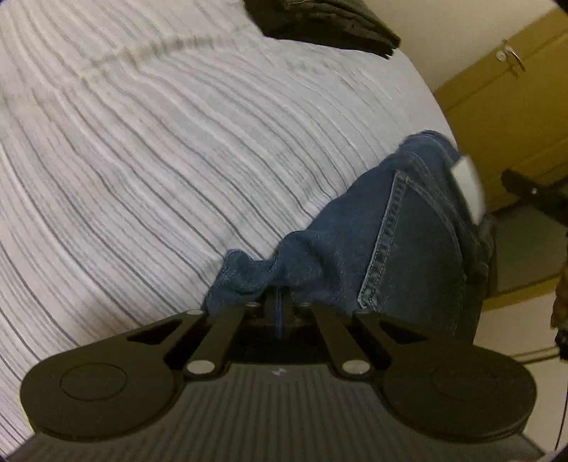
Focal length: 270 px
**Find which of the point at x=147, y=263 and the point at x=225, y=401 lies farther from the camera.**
point at x=147, y=263

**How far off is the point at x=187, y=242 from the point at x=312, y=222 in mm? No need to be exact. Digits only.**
89

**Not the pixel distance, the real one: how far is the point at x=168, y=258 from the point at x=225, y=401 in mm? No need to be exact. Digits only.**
92

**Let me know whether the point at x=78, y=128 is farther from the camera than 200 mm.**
No

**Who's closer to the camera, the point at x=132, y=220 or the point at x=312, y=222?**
point at x=132, y=220

